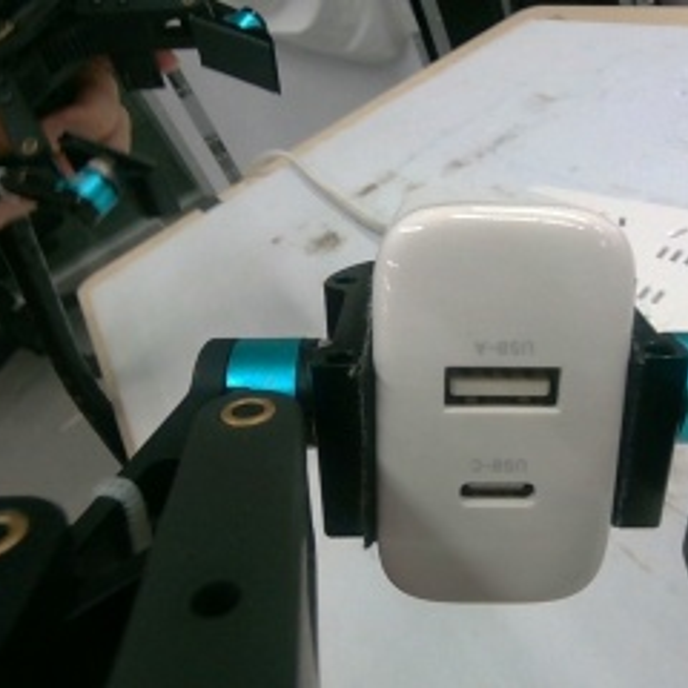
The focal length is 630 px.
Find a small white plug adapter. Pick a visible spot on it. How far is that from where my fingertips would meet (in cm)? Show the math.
Where the fingertips would meet: at (472, 379), depth ≈ 11.2 cm
Small white plug adapter: at (503, 279), depth ≈ 8.2 cm
Forward = object depth − fingertip depth = 8.2 − 11.2 = -3.0 cm
Right of the fingertips ≈ 0.2 cm
Down from the fingertips ≈ -1.5 cm
Distance = √(forward² + right² + down²) = √((-3.0)² + 0.2² + (-1.5)²) = 3.4 cm
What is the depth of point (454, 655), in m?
0.204
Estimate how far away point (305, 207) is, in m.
0.500
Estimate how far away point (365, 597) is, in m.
0.230
